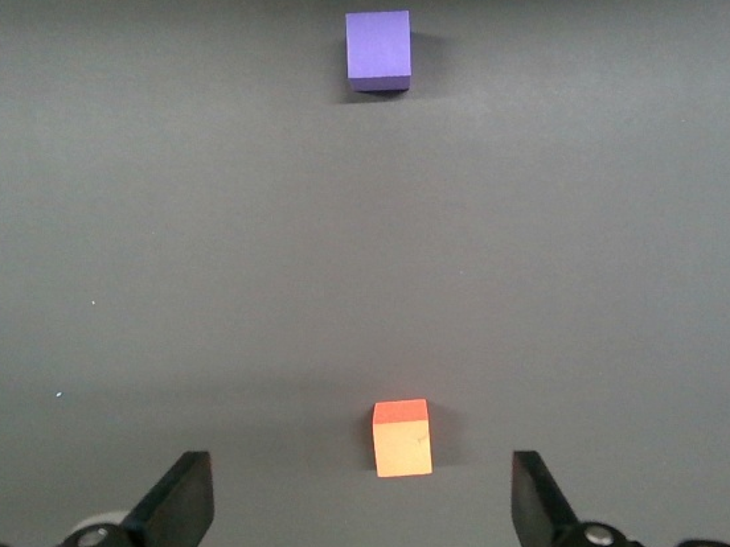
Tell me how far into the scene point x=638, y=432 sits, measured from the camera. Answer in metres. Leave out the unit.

0.583

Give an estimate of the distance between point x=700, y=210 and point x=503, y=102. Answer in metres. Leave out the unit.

0.248

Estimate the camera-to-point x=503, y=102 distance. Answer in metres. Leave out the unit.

0.546

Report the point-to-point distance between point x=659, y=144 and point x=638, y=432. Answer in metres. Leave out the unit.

0.330

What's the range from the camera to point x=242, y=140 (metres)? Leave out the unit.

0.570

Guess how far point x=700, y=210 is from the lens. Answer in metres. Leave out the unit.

0.545

